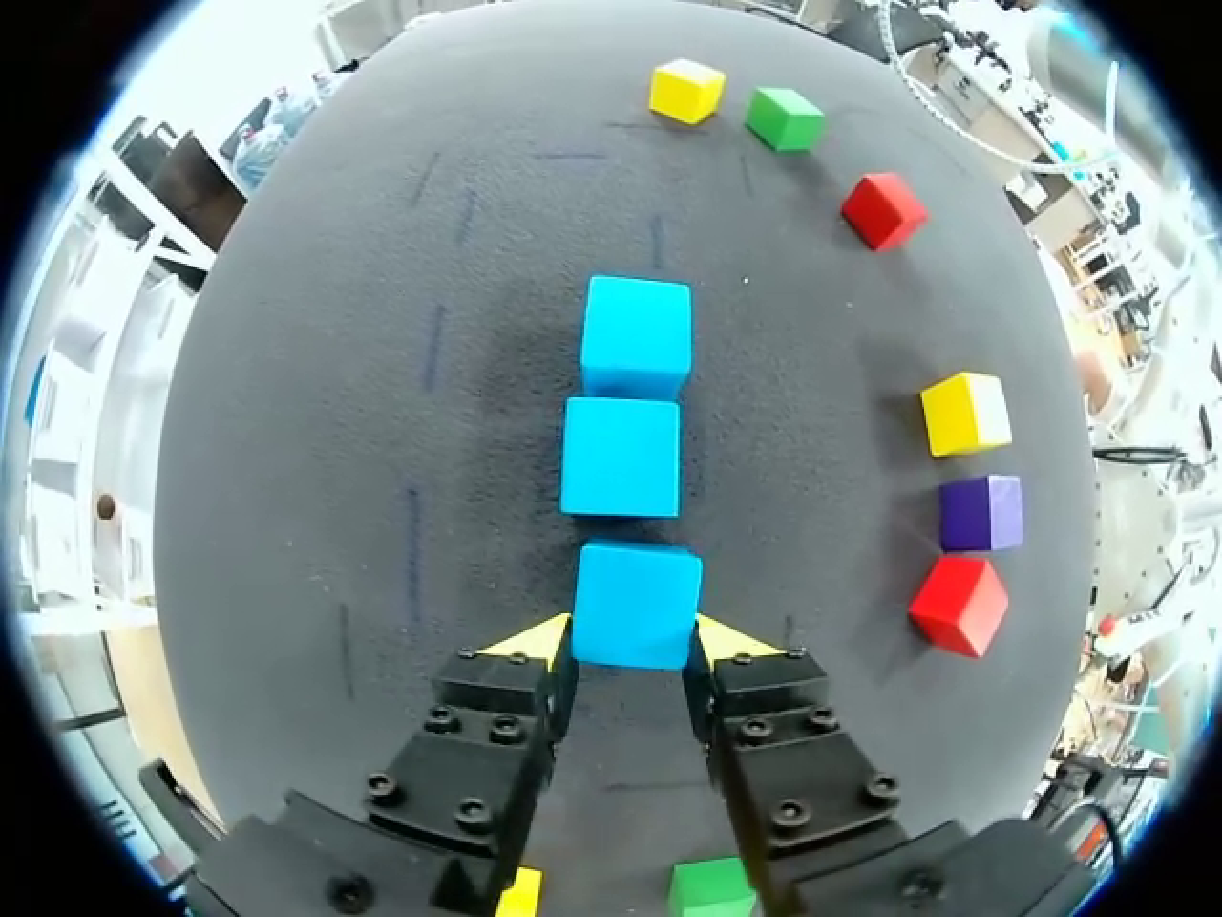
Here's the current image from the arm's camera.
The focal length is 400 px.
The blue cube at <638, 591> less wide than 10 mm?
no

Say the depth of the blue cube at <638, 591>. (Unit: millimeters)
92 mm

